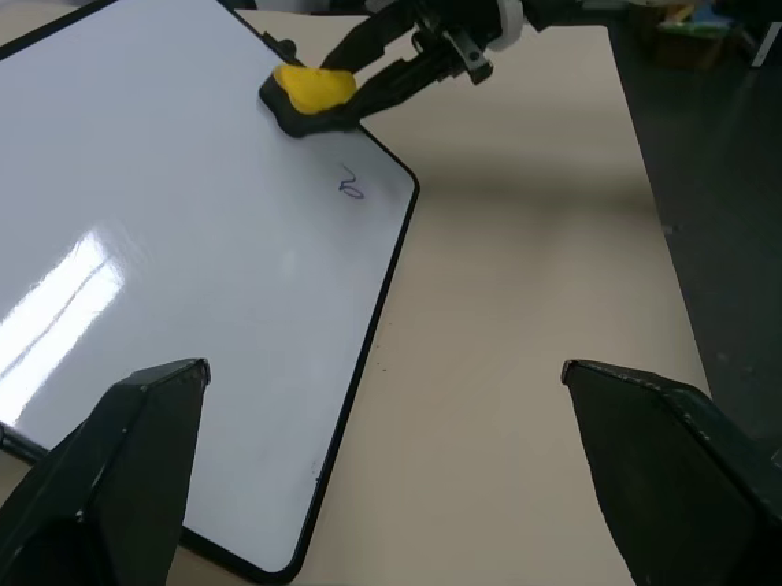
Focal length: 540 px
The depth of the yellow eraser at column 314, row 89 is 316 millimeters.
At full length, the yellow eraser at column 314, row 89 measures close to 43 millimeters.
